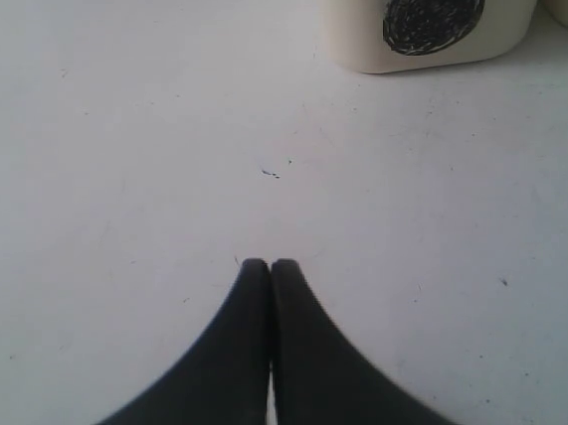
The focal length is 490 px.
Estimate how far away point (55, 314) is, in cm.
26.7
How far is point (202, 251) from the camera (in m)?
0.282
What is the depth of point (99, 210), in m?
0.319
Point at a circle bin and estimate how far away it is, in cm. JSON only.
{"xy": [346, 18], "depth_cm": 34.3}
